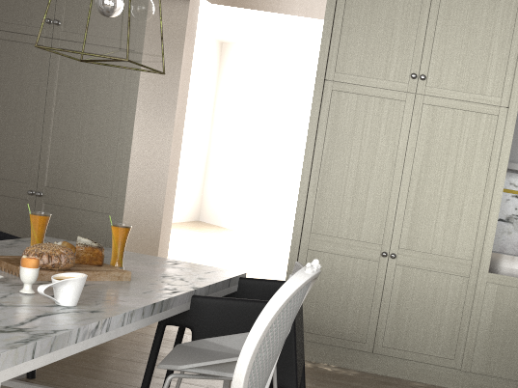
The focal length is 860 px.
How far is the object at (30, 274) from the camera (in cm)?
232.4
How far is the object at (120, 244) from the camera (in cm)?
291.8
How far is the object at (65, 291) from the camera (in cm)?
224.0
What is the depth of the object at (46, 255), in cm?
262.3
